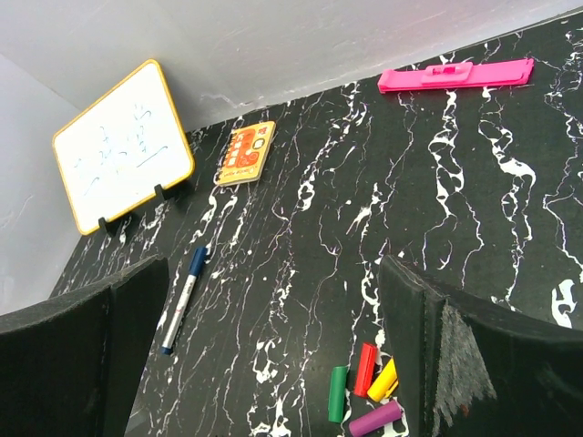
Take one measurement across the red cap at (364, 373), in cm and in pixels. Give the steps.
Real span ~ 4.1 cm
Opposite edges: (360, 396), (370, 344)
Span in pixels = sqrt((370 - 360)**2 + (396 - 344)**2) = 53 px
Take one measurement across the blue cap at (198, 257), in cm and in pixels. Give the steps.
Real span ~ 4.0 cm
Opposite edges: (192, 275), (202, 247)
Span in pixels = sqrt((202 - 192)**2 + (275 - 247)**2) = 30 px
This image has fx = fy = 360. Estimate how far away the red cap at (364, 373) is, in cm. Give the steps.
Depth = focal length * real span / span in pixels = 360 * 4.1 / 53 = 27.8 cm
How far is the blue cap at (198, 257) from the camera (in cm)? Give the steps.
Depth = focal length * real span / span in pixels = 360 * 4.0 / 30 = 48.0 cm
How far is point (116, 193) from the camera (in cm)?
63.0
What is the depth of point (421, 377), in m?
0.103
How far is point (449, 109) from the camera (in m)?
0.373
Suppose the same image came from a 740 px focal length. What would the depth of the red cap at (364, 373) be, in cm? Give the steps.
Depth = focal length * real span / span in pixels = 740 * 4.1 / 53 = 57.2 cm
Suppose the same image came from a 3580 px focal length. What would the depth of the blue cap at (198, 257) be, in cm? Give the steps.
Depth = focal length * real span / span in pixels = 3580 * 4.0 / 30 = 477.3 cm
